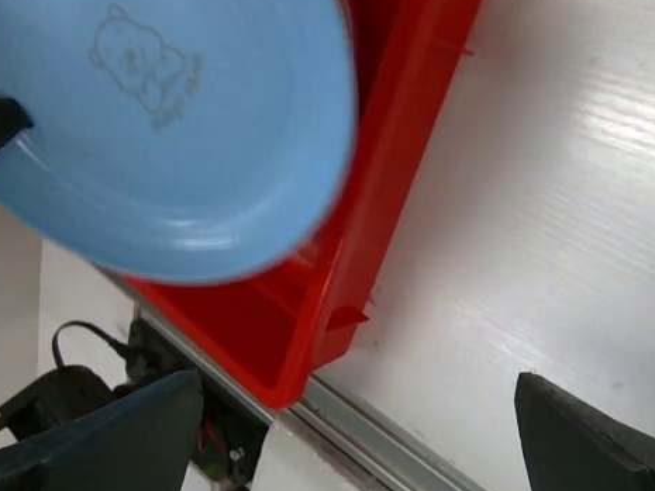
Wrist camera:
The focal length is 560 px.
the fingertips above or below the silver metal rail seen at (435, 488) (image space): Above.
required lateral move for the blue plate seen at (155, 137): Left.
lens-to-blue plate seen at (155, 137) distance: 26.2cm.
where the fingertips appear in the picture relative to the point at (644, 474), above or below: Above.
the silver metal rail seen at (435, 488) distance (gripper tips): 26.1cm.
